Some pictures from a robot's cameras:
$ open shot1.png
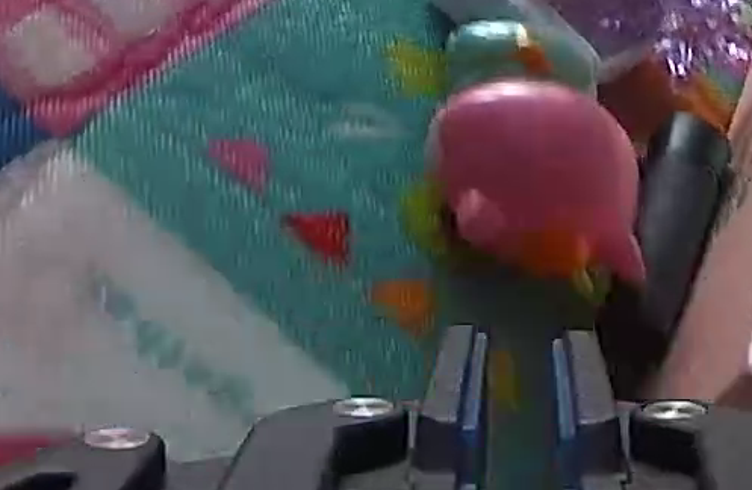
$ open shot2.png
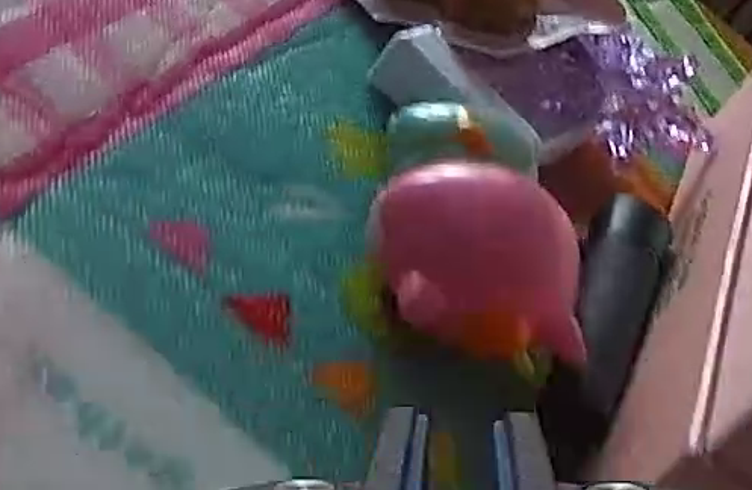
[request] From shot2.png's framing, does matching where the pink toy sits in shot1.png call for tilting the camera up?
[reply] no
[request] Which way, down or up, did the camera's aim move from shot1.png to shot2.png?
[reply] up
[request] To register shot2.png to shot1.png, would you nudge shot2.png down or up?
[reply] up
